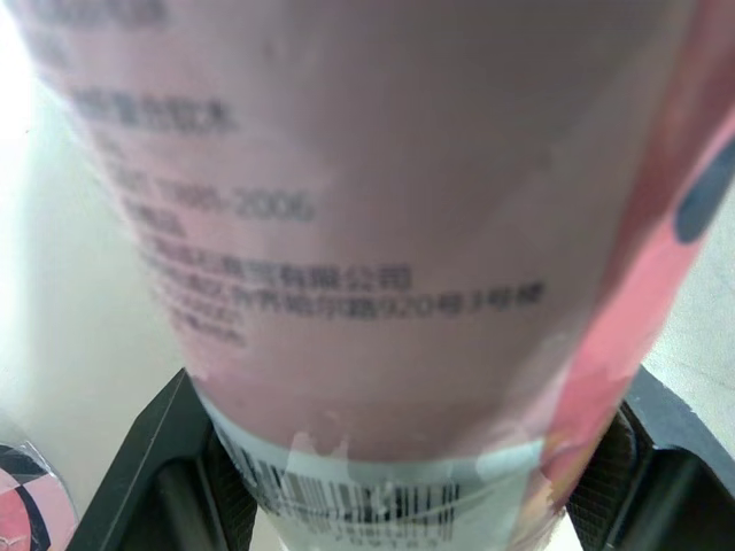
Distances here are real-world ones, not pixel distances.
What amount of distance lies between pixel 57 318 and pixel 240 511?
10.5cm

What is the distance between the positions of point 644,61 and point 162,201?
47 mm

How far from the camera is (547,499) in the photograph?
64 mm

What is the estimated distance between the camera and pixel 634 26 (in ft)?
0.12

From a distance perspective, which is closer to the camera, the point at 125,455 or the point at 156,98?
the point at 156,98

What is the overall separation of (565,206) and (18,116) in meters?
0.18

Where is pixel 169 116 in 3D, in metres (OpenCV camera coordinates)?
(-0.018, -0.014, 0.040)

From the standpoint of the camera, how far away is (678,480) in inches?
2.33

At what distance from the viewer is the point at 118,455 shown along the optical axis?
0.208ft

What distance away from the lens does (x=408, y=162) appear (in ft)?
0.13

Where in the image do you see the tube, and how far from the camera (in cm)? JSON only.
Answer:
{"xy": [379, 229], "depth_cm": 4.1}

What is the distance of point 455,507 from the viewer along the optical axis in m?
0.06

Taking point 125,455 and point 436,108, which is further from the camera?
point 125,455

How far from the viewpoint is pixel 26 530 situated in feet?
0.37

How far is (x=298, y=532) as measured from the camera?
0.06m

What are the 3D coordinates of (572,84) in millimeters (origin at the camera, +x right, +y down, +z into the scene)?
(17, -16, 38)

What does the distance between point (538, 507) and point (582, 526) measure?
1.4 centimetres
